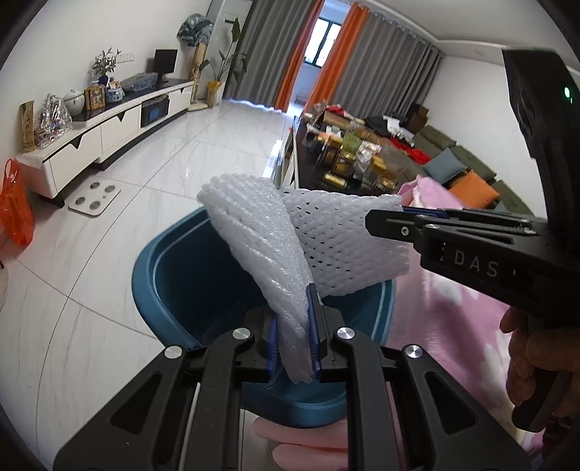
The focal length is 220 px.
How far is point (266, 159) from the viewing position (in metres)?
1.811

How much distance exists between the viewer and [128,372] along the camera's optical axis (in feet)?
1.528

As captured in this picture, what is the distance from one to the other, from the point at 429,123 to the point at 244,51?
313.6cm

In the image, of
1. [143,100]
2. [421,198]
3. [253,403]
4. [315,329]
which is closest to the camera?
[315,329]

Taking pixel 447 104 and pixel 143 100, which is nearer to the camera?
pixel 143 100

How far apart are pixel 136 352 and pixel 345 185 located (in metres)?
1.052

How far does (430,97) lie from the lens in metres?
2.683

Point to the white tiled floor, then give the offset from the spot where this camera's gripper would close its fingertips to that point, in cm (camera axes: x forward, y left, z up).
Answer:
[119,232], offset (69.8, 80.7, 5.1)

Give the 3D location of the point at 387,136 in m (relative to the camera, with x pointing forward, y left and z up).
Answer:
(2.418, -1.223, 1.248)

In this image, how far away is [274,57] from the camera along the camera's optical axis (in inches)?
103.89

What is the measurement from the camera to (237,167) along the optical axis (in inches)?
61.94

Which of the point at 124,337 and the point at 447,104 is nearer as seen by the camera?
the point at 124,337

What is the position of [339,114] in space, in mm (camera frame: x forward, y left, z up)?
(2321, -585, 1433)

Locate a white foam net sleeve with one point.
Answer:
(253,246)

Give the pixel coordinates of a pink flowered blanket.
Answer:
[449, 326]

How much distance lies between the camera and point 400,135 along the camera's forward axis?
8.263 feet

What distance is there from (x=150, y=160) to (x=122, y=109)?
47.1cm

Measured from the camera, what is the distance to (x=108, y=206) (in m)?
0.895

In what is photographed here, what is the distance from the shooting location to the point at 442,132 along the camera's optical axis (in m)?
2.417

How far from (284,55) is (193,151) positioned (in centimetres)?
246.6
